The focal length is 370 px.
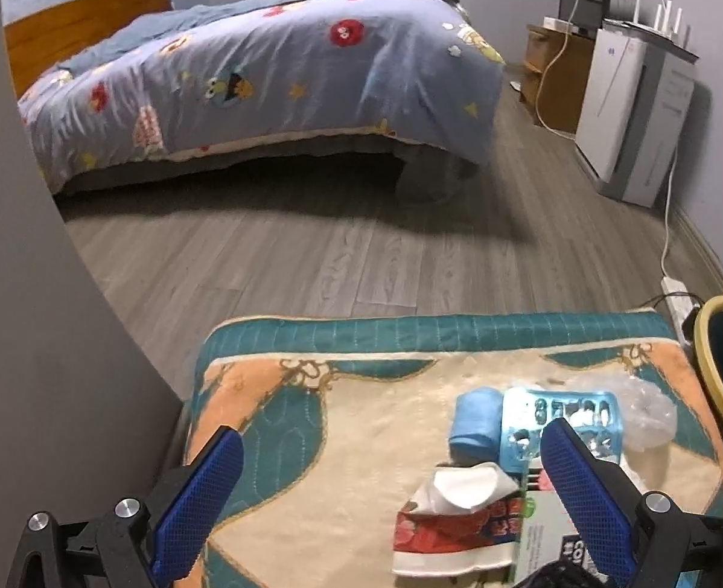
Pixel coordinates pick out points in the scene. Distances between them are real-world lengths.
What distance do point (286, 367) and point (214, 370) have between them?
0.245 feet

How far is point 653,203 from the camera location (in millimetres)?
1000

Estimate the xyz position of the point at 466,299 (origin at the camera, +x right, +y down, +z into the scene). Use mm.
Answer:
(203, 9, 706)

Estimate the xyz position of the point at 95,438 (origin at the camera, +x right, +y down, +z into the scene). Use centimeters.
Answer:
(-28.6, 14.3, 29.7)

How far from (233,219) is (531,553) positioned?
37.82 inches

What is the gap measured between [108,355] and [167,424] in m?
0.15

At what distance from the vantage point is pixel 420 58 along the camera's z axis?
2.218 ft

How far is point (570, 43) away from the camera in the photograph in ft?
3.77

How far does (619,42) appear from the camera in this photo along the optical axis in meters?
0.76

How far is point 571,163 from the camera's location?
3.938ft

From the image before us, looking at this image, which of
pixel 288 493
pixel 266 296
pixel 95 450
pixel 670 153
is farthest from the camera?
pixel 670 153

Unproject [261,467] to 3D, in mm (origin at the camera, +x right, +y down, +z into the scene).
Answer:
(-82, 135, 265)

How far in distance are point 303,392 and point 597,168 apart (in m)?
1.25

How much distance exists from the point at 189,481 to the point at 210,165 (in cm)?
107.1

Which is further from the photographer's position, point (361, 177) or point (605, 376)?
point (361, 177)

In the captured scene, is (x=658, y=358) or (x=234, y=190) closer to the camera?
(x=658, y=358)

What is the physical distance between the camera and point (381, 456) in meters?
0.27

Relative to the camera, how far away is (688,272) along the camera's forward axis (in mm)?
753

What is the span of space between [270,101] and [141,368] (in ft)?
2.29

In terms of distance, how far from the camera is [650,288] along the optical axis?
28.01 inches

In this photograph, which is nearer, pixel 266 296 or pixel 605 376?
pixel 605 376

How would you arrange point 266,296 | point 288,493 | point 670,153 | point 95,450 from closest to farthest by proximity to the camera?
1. point 288,493
2. point 95,450
3. point 266,296
4. point 670,153

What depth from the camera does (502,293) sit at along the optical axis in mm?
713
